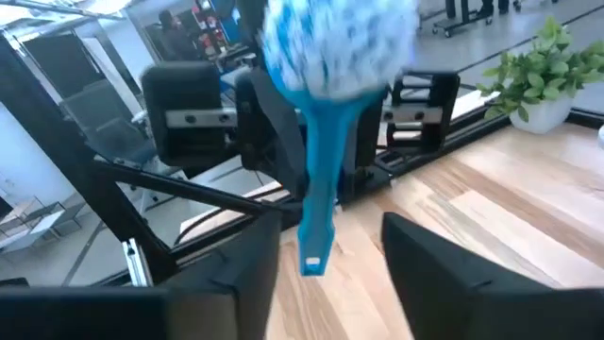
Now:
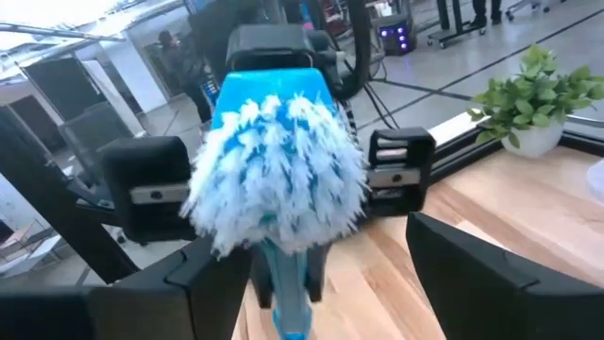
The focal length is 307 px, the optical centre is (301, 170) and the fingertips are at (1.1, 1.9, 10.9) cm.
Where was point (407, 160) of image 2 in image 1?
[429, 99]
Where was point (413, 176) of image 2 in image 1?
[436, 115]
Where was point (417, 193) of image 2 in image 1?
[437, 136]
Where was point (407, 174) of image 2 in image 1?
[429, 112]
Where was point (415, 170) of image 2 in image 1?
[438, 109]
